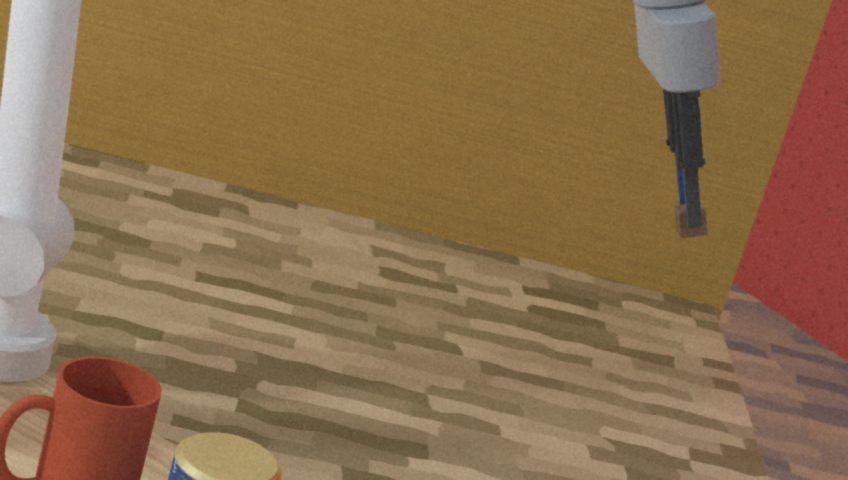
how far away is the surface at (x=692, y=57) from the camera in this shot Roughly 1.39 meters.
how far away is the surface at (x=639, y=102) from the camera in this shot Roughly 2.09 meters.
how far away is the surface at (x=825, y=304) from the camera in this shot Roughly 4.28 meters.
